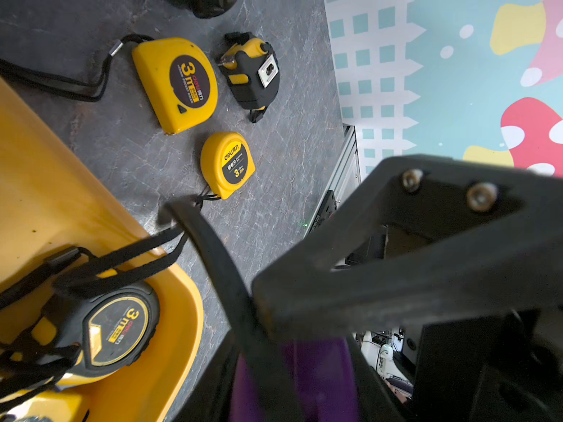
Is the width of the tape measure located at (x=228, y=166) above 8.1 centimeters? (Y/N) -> N
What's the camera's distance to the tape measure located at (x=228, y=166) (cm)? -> 23.7 centimeters
